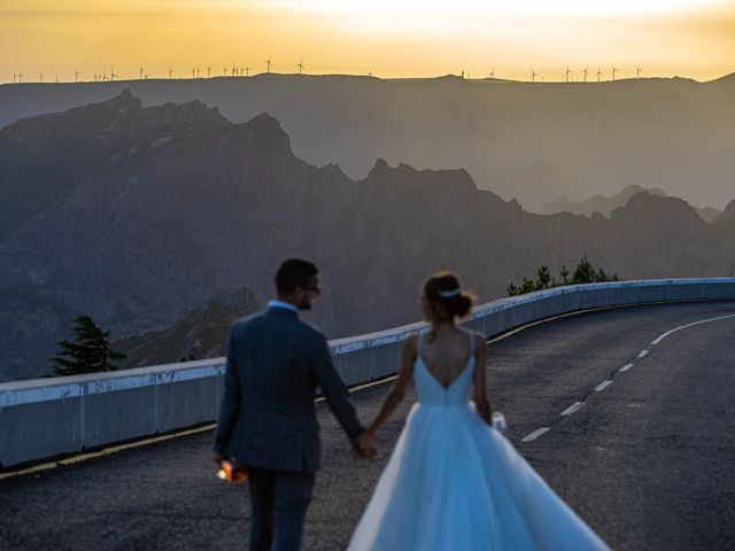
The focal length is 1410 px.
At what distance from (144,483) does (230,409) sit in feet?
16.7

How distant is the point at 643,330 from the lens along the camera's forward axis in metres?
33.1

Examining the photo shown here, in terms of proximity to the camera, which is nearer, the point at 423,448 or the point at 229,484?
the point at 423,448

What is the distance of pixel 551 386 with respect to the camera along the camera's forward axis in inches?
829

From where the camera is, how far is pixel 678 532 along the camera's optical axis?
10242mm

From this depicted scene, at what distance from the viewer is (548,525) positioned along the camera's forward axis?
761 cm

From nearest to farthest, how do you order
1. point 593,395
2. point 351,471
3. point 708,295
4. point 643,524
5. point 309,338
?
point 309,338 → point 643,524 → point 351,471 → point 593,395 → point 708,295

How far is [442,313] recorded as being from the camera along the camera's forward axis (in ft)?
24.3

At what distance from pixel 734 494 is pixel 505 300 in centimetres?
2119

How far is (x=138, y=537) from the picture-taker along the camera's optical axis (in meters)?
9.65

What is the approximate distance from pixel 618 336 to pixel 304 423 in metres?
24.8

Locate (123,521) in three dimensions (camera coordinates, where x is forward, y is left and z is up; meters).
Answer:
(10.23, 1.77, -1.79)

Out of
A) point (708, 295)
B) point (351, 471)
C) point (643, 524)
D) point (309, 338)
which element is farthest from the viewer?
point (708, 295)

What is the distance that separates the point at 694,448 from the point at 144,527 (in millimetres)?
6896

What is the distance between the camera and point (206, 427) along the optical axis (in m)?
15.6

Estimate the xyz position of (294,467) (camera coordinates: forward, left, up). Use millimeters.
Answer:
(6840, 354, -933)

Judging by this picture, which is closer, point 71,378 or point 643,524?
point 643,524

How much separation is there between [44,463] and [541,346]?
661 inches

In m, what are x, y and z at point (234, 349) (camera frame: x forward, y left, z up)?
(7.01, 0.66, -0.37)

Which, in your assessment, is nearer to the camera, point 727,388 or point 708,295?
point 727,388

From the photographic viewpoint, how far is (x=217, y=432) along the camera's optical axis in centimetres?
714

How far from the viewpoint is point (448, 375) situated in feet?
24.3

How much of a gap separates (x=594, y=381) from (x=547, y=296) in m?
14.9
